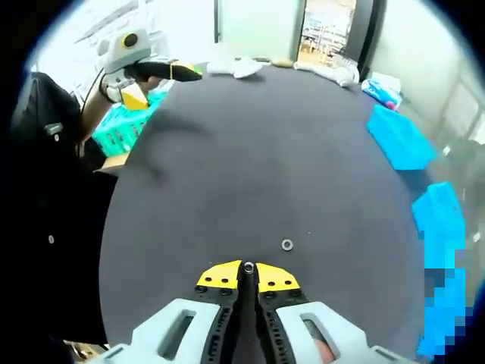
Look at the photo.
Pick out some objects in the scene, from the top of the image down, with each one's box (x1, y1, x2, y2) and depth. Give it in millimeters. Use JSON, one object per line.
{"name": "white cloth", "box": [206, 57, 263, 79], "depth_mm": 281}
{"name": "white cloth", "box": [293, 62, 356, 87], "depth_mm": 322}

